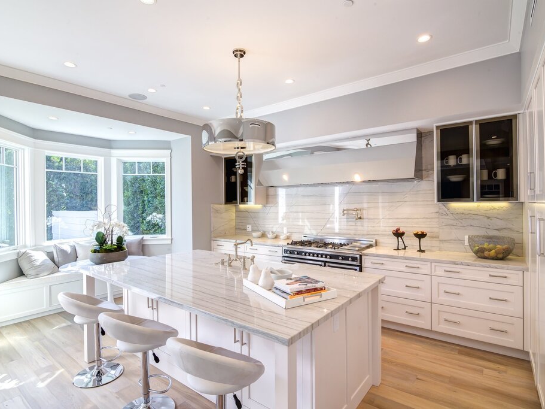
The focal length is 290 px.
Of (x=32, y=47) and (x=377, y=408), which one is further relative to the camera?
(x=32, y=47)

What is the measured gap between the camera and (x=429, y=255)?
10.5 feet

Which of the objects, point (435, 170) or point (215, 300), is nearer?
point (215, 300)

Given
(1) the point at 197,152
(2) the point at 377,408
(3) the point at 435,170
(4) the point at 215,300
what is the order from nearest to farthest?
(4) the point at 215,300 → (2) the point at 377,408 → (3) the point at 435,170 → (1) the point at 197,152

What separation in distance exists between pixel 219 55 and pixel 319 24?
101 cm

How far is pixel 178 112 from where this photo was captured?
4.60m

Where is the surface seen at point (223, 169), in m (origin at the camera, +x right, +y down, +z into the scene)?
(-0.91, -0.65, 5.45)

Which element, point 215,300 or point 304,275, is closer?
point 215,300

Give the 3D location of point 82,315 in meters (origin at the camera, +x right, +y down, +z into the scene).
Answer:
(-1.41, 0.82, 2.18)

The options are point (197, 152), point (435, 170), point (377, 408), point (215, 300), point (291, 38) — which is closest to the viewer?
point (215, 300)

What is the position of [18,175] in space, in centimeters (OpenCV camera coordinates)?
(-368, -42, 425)

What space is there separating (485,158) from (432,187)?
66cm

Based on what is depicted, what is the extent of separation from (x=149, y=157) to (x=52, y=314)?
281 centimetres

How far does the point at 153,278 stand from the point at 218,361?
1224 mm

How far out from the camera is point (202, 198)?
16.6 ft

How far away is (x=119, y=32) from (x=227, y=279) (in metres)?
2.22

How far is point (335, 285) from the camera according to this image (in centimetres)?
202

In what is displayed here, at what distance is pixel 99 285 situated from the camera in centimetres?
464

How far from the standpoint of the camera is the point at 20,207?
427 cm

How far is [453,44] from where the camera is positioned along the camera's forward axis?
2690 mm

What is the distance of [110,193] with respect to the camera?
17.4 ft

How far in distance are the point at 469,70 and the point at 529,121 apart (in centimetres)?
89

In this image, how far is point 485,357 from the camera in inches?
110
